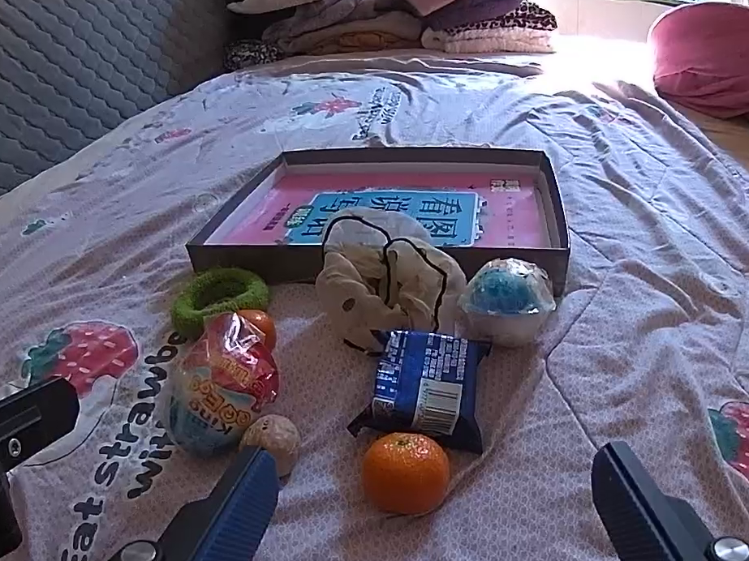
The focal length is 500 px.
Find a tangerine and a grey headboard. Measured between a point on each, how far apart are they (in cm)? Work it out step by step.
Tangerine: at (404, 466), depth ≈ 21.3 cm
Grey headboard: at (93, 19), depth ≈ 74.9 cm
Offset in the image plane ≈ 103.6 cm
Depth offset = 74.9 - 21.3 = 53.6 cm
Total distance = √(offset in the image plane² + depth offset²) = √(103.6² + 53.6²) = 116.6 cm
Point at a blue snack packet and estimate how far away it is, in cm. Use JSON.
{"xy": [427, 374], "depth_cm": 25.7}
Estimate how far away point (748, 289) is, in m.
0.350
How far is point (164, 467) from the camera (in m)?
0.235
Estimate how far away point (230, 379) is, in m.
0.233
